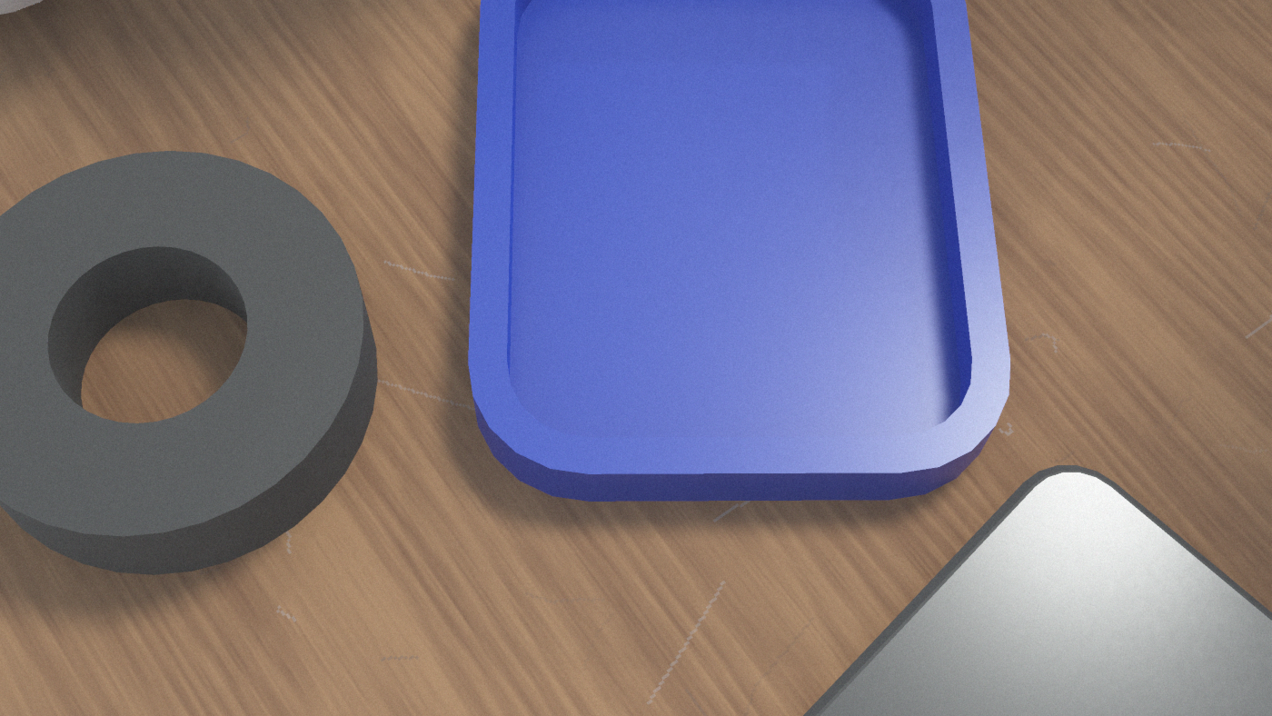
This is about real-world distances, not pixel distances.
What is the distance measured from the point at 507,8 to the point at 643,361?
73 millimetres

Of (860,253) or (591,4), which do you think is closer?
(860,253)

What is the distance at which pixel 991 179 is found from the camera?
30.2 cm

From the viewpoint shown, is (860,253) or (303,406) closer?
(303,406)

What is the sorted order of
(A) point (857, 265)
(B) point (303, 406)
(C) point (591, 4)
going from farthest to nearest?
(C) point (591, 4) > (A) point (857, 265) > (B) point (303, 406)

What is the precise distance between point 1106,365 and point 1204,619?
0.162 ft

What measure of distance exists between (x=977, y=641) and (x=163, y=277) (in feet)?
0.489

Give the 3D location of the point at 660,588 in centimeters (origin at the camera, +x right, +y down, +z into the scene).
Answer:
(0.4, 3.8, 26.7)

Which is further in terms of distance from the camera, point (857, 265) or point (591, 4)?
point (591, 4)

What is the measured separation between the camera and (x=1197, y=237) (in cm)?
29.8

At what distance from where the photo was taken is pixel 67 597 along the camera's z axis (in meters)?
0.264

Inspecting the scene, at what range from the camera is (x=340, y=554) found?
26.8 cm

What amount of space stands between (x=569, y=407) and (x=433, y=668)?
1.94 inches

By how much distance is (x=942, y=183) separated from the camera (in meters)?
0.295

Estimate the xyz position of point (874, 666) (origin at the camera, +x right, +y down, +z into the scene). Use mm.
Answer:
(37, 48, 254)

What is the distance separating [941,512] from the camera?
27.4 centimetres

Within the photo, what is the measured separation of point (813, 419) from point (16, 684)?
136mm

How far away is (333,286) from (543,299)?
0.038 meters

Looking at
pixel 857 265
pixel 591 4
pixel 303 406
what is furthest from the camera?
pixel 591 4

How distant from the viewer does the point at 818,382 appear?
0.920ft

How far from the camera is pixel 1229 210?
301 mm

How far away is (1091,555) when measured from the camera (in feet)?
0.861

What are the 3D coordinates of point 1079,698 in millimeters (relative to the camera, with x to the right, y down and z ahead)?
(69, 53, 252)
